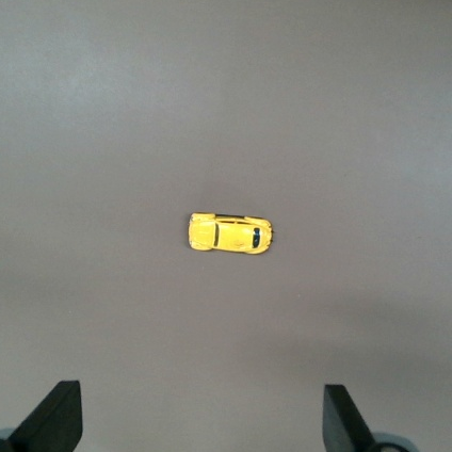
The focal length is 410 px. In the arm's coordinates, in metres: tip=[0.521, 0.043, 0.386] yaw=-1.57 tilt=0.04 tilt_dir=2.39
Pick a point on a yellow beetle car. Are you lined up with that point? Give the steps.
Yellow beetle car: at (245, 235)
Where the gripper would land: (229, 248)
Gap right in the image ≈ 0.021 m
Gap up in the image ≈ 0.018 m
Image right, in the arm's axes = (cos(yaw), sin(yaw)) = (cos(-1.57), sin(-1.57)) = (0.001, -1.000)
Image up, in the arm's axes = (-sin(yaw), cos(yaw)) = (1.000, 0.001)
Move = gap right × image right + gap up × image up = 0.021 × (0.001, -1.000) + 0.018 × (1.000, 0.001) = (0.018, -0.021) m
Goal = tip + move = (0.521, 0.043) + (0.018, -0.021) = (0.539, 0.022) m
Length of the move = √(0.018² + (-0.021)²) = 0.028 m
Lined up (within 0.02 m)? 0.028 ≥ 0.02, so no
